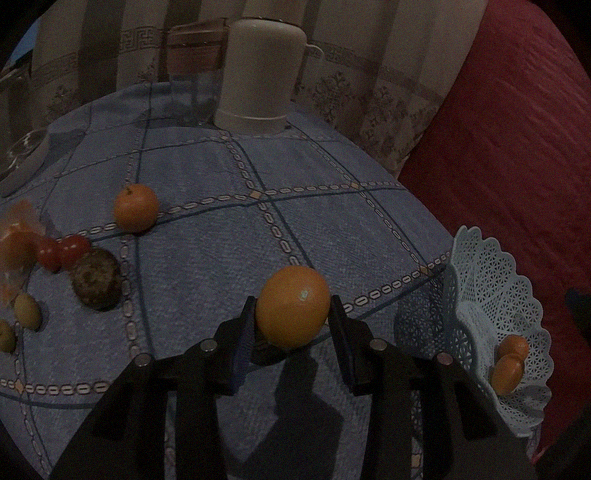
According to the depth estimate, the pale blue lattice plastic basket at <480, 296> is 0.19m from the camera.
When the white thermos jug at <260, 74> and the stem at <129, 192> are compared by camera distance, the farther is the white thermos jug.
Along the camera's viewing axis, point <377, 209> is 0.25m out.
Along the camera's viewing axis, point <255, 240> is 0.18m out.
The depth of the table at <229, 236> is 0.18m.
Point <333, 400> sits 0.11m from the camera.
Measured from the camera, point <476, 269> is 0.20m away.
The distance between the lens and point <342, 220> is 0.22m.
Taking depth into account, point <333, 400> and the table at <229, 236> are 0.14m apart.
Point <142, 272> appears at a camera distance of 0.14m.
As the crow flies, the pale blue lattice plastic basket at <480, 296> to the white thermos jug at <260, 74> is 0.40m.
